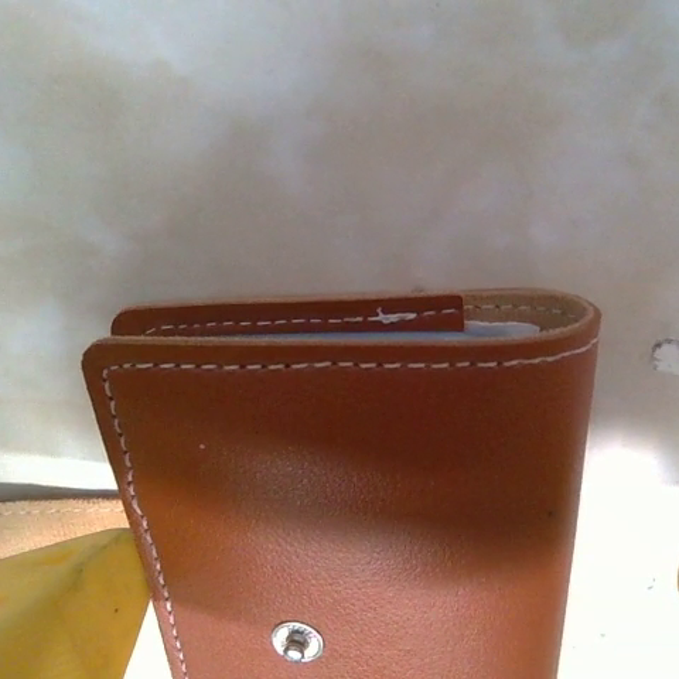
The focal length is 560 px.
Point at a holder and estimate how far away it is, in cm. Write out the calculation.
Location: (358, 483)
Edge pixels: (118, 484), (580, 484)
Size in the image = 580 - 118 = 462 px
Real size ≈ 6.9 cm
Distance from the camera = focal length × real size / size in the image = 560 × 6.9 / 462 = 8.4 cm
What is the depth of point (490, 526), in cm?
7.9
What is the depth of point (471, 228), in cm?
8.6
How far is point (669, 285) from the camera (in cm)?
8.9
